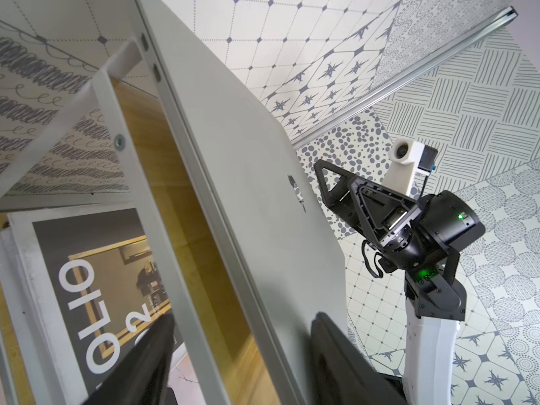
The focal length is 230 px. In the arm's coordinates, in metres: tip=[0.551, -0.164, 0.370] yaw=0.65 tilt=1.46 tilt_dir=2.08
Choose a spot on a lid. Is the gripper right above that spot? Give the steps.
Lid: pixel (255, 183)
Spot straight below the gripper: (243, 325)
Gap right in the image ≈ -0.017 m (measured parallel to the ground, though from here the point appears right of the landing spot)
Gap up in the image ≈ 0.061 m
Image right, in the arm's axes = (cos(yaw), sin(yaw)) = (cos(0.65), sin(0.65)) = (0.796, 0.605)
Image up, in the arm's axes = (-sin(yaw), cos(yaw)) = (-0.605, 0.796)
Move = gap right * image right + gap up * image up = -0.017 * (0.796, 0.605) + 0.061 * (-0.605, 0.796) = (-0.050, 0.038) m
Goal = tip + move = (0.551, -0.164) + (-0.050, 0.038) = (0.501, -0.126) m
Distance to move = sqrt((-0.050)^2 + 0.038^2) = 0.063 m
Lined up (within 0.02 m)? 0.063 >= 0.02, so no
